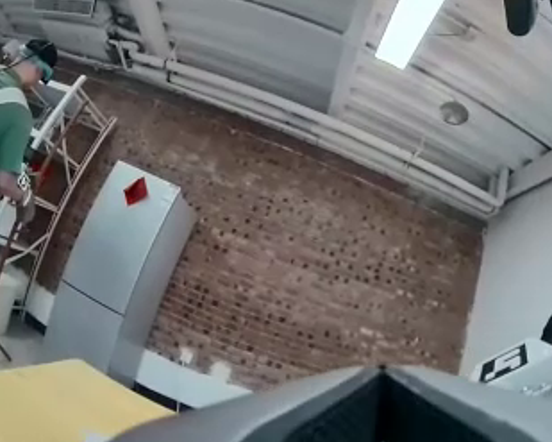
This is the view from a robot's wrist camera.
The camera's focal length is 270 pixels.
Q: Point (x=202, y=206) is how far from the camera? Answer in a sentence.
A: Measured from the camera, point (x=202, y=206) is 2350 mm away.
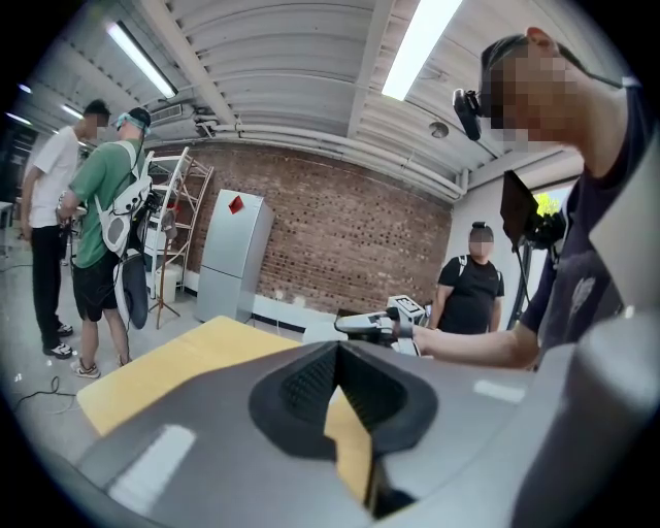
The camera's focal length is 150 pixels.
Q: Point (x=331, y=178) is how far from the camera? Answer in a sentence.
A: Measured from the camera, point (x=331, y=178) is 1984 mm away.
